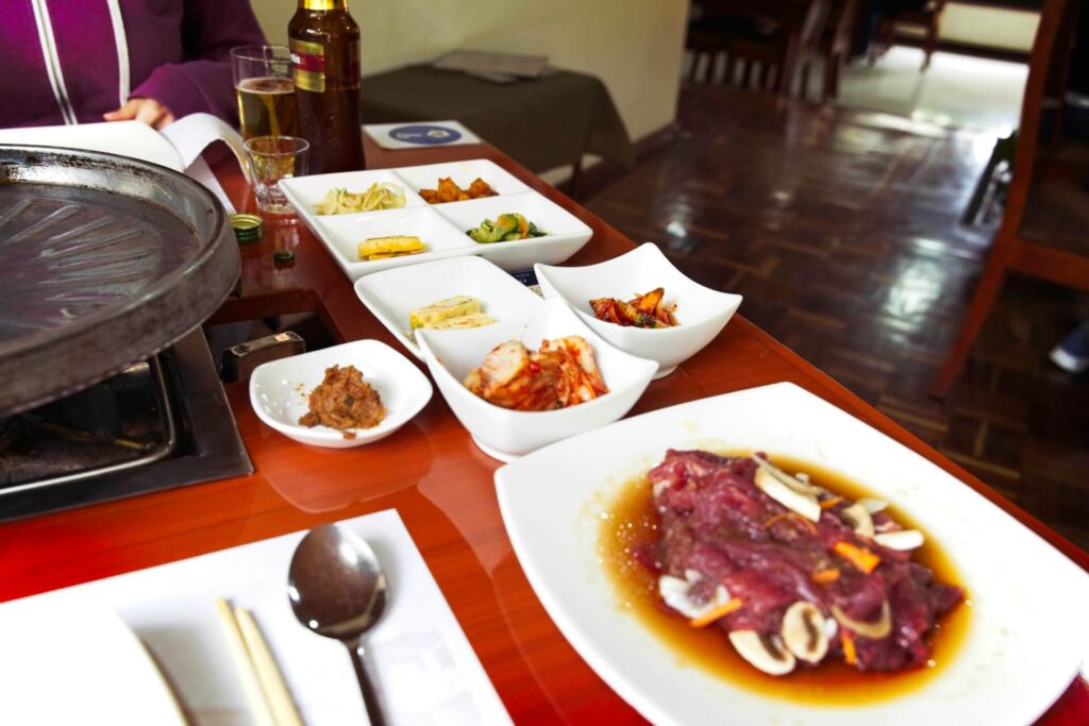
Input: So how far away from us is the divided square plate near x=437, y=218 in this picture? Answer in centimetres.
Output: ~92.5 centimetres
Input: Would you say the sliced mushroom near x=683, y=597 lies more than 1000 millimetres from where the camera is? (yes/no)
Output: no
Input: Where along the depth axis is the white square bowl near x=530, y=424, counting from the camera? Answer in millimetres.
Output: ~665 millimetres
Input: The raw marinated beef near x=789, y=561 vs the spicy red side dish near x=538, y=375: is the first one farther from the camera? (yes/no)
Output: no
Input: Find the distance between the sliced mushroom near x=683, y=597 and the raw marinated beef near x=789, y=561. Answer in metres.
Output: ~0.056 metres
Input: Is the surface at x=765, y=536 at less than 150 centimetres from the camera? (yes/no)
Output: yes
